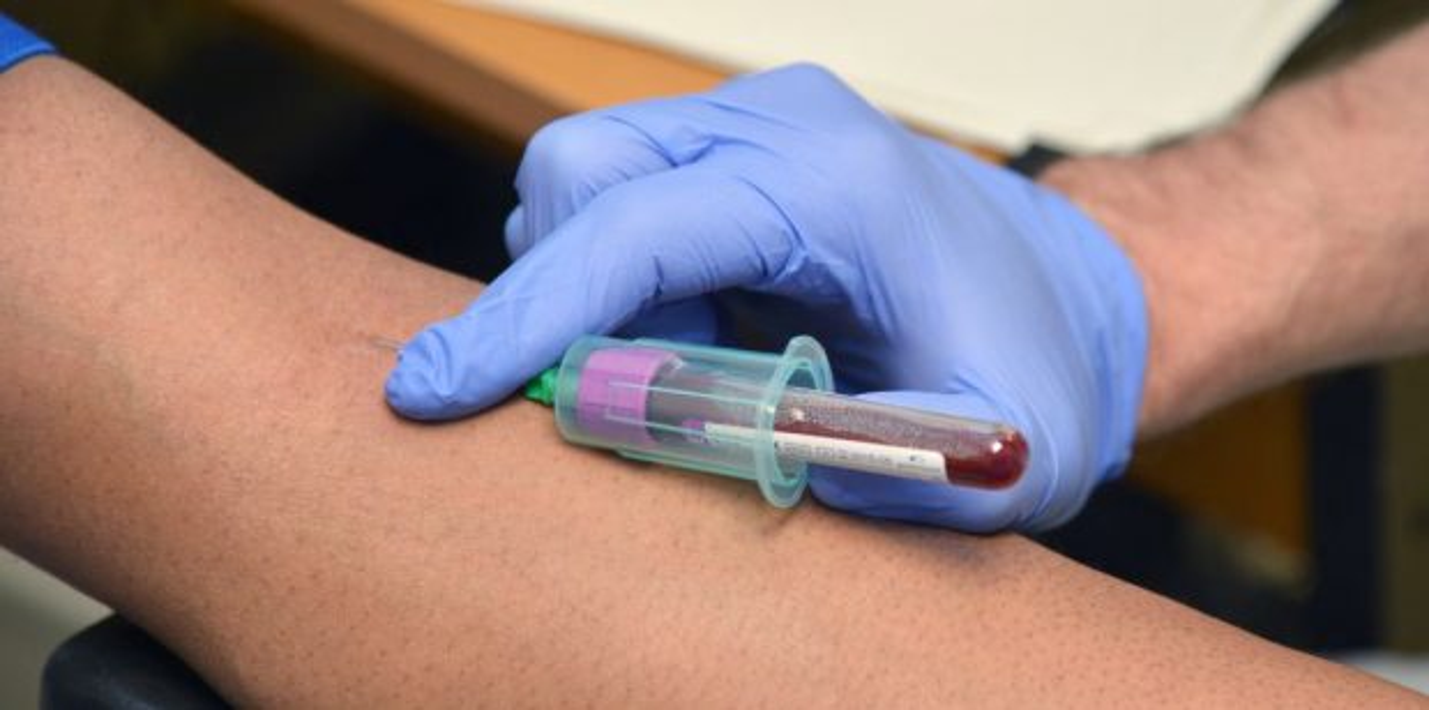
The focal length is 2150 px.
Question: What does the blood collection tube at (766, 416) measure lengthwise in millimetres? Roughly is fine. Just the number.
Answer: 84

Question: Give me the range from the camera to the blood collection tube at (766, 416). Measure in millimetres. Roughly is fine. Just the number.
Answer: 371

Question: Please, the length of the white label on tube at (847, 452) in millimetres? Roughly is fine. Just the number.
Answer: 40

Question: Give me the depth of the white label on tube at (847, 452). Measure in millimetres. Roughly is fine. Just the number.
Answer: 362

